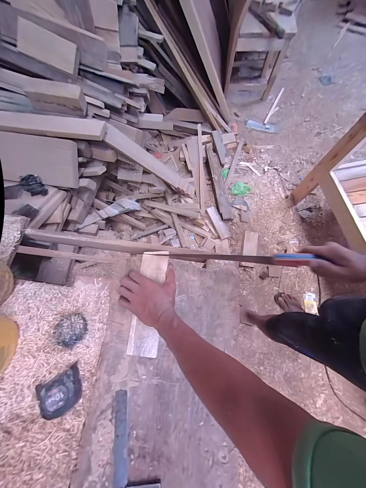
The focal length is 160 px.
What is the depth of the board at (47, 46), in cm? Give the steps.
Edge pixels: (17, 32), (78, 63)
Real size ≈ 30.2 cm
Size in the image = √((78 - 17)² + (63 - 32)²) = 68 px
Distance = focal length · real size / size in the image = 160 · 30.2 / 68 = 71.1 cm
